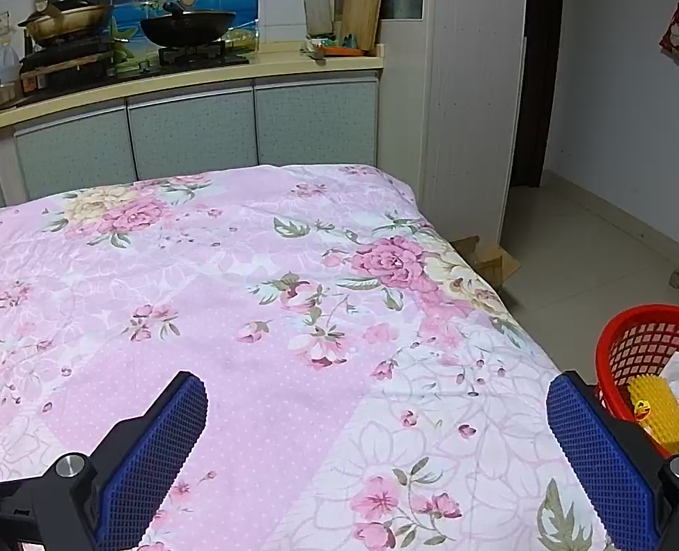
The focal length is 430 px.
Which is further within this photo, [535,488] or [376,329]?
[376,329]

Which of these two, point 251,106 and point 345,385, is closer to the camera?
point 345,385

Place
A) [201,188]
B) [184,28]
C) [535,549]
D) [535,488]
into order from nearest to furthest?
[535,549], [535,488], [201,188], [184,28]

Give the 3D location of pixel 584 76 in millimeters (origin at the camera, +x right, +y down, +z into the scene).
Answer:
(1314, -1078, 1871)

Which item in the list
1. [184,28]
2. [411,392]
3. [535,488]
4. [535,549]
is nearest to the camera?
[535,549]

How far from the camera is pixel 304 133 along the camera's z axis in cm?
121.3

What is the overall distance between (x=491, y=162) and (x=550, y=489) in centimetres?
112.1

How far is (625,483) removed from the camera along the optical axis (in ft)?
0.201

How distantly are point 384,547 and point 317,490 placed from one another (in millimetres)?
44

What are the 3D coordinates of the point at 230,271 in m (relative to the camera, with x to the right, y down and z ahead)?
(-0.091, -0.003, 0.351)

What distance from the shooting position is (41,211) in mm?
451

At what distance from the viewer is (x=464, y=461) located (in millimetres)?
197

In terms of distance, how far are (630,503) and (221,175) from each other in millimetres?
544

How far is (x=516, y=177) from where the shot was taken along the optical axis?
232.2 cm

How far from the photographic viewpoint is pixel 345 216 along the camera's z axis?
44.0cm

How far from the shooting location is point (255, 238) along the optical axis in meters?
0.393

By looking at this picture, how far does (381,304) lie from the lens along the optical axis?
1.003 feet

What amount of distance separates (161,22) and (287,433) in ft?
4.155

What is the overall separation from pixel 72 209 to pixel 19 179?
32.09 inches

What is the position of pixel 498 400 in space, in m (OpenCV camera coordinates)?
(0.090, 0.072, 0.226)

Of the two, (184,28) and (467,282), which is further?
(184,28)

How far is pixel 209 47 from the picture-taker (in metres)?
1.236

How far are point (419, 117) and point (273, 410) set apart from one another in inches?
38.43
